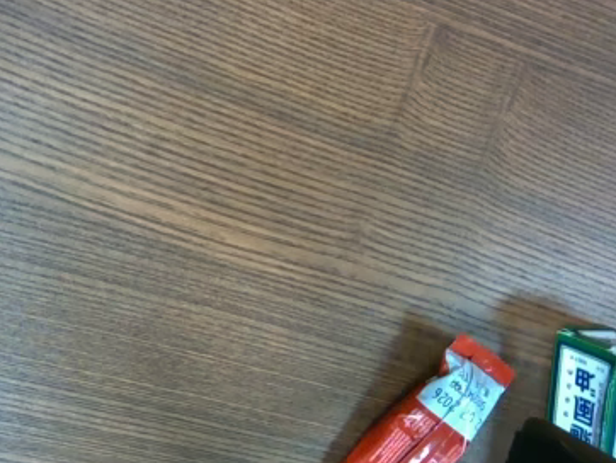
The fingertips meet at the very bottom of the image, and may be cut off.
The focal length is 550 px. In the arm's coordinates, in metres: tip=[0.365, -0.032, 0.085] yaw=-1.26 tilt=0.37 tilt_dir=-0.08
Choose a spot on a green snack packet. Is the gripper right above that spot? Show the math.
Green snack packet: at (615, 371)
Spot straight below the gripper: (196, 317)
Offset right in the image ≈ 0.141 m
Offset up in the image ≈ -0.015 m
Image right, in the arm's axes = (cos(yaw), sin(yaw)) = (cos(-1.26), sin(-1.26)) = (0.306, -0.952)
Image up, in the arm's axes = (-sin(yaw), cos(yaw)) = (0.952, 0.306)
Move = offset right × image right + offset up × image up = 0.141 × (0.306, -0.952) + (-0.015) × (0.952, 0.306) = (0.029, -0.139) m
New position = tip + move = (0.365, -0.032) + (0.029, -0.139) = (0.394, -0.171) m
Distance to move = √(0.029² + (-0.139)²) = 0.142 m
Lined up (within 0.02 m)? 0.142 ≥ 0.02, so no
